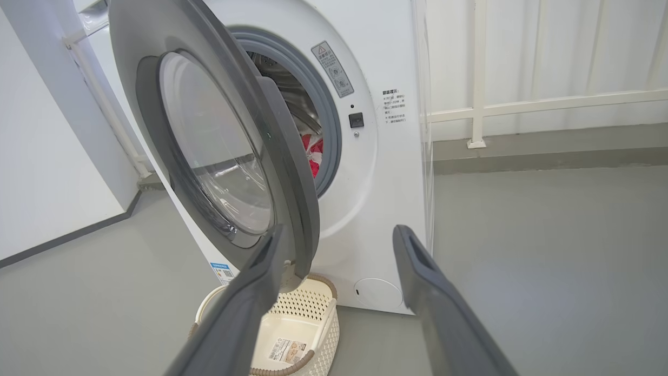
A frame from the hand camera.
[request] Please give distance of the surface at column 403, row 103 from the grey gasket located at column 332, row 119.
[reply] 0.110 m
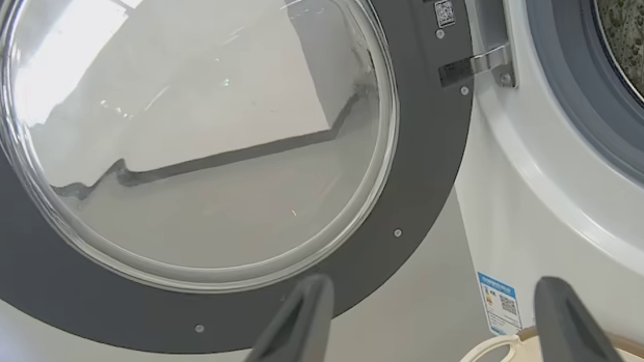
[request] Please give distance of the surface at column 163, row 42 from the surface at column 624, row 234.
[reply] 0.401 m
